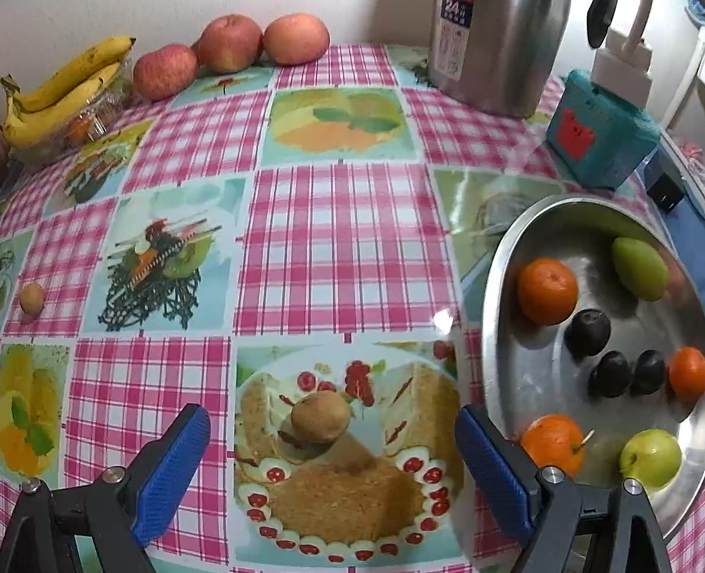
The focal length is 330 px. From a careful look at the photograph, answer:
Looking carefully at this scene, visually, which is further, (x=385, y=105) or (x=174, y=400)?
(x=385, y=105)

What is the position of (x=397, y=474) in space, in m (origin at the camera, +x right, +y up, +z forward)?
(0.023, -0.087, 0.133)

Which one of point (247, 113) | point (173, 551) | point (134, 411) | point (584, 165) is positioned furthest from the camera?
point (247, 113)

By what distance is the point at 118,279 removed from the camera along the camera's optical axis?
0.593 ft

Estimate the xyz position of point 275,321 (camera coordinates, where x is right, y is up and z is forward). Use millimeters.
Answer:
(-40, -18, 167)

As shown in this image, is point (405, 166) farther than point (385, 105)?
No

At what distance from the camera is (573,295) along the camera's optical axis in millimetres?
144

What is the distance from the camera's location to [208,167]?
22.2 centimetres

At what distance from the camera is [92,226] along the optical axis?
0.202m

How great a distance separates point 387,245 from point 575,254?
0.134 meters

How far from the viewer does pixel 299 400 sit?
14.9 centimetres

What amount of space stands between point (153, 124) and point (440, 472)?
381 mm

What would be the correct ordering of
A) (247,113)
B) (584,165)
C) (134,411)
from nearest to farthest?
(134,411), (584,165), (247,113)

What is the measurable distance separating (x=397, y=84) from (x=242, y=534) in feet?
1.234

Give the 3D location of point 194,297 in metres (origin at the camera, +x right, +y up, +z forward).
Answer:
(-0.092, -0.005, 0.174)

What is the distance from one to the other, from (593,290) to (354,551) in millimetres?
215

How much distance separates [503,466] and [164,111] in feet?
1.302

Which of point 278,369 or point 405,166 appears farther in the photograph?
point 405,166

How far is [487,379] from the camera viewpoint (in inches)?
4.82

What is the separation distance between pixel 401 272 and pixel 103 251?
0.707 feet

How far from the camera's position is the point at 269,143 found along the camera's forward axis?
0.229 metres

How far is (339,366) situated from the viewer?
15.7cm

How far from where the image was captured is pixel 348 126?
0.238 metres
